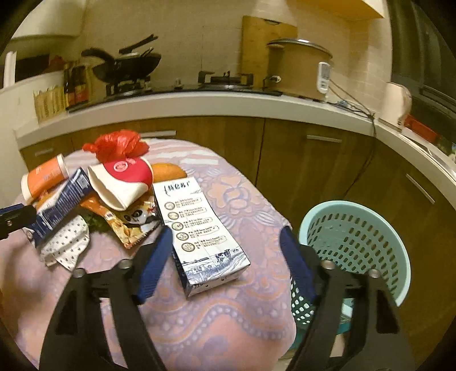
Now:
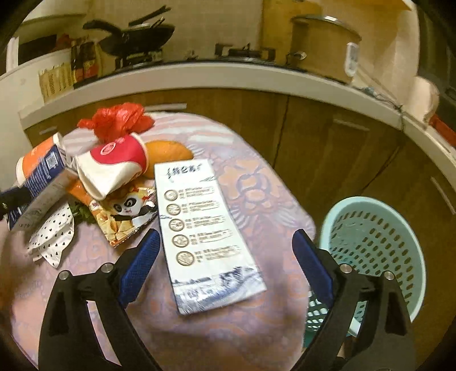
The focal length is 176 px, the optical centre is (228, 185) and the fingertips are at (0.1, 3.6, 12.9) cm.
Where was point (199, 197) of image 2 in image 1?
[191, 205]
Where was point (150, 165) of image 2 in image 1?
[153, 183]
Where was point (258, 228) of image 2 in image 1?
[243, 227]
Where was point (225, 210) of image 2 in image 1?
[212, 213]
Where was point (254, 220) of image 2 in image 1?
[239, 222]
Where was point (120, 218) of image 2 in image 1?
[131, 225]
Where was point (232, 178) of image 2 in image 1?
[219, 191]
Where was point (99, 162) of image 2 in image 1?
[115, 180]
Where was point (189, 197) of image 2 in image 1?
[183, 206]
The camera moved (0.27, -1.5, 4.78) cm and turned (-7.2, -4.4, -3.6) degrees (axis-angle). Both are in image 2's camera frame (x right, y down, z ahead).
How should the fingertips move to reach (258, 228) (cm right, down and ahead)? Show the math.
Match in image 1: (243, 227)
Lens distortion: small
Corrected for the turn = (243, 227) rotated by (7.2, 4.4, 3.6) degrees = (254, 206)
Disparity in y = 206 − 228 = -22 px
Pixels from centre = 206 − 185 = 21 px
Depth = (focal length × move down − pixels from centre × move ahead) / disparity = (176 × (-1.5) − 21 × 4.78) / (-22) = (-264 − 100.38) / (-22) = -364.38 / (-22) = 16.6 cm
Right of the camera ≈ 3.0 cm
Down from the camera ≈ 4.1 cm
Offset = (right, down, depth) − fingertips = (3.0, 4.1, 16.6) − (0.1, 3.6, 12.9) = (2.9, 0.5, 3.7) cm
Is that point where the fingertips would close? no
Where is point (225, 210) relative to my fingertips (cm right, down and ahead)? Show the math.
Match in image 1: (212, 213)
Lens distortion: small
Corrected for the turn = (212, 213) rotated by (7.2, 4.4, 3.6) degrees = (225, 190)
Disparity in y = 190 − 210 = -20 px
Pixels from centre = 190 − 185 = 5 px
Depth = (focal length × move down − pixels from centre × move ahead) / disparity = (176 × (-1.5) − 5 × 4.78) / (-20) = (-264 − 23.9) / (-20) = -287.9 / (-20) = 14.4 cm
Right of the camera = (x − centre x) × depth / focal length = (225 − 228) × 14.4 / 176 = -0.2 cm
Down from the camera = (y − centre y) × depth / focal length = (210 − 185) × 14.4 / 176 = 2.0 cm
Offset = (right, down, depth) − fingertips = (-0.2, 2.0, 14.4) − (0.1, 3.6, 12.9) = (-0.3, -1.6, 1.5) cm
Is that point where the fingertips would close? no
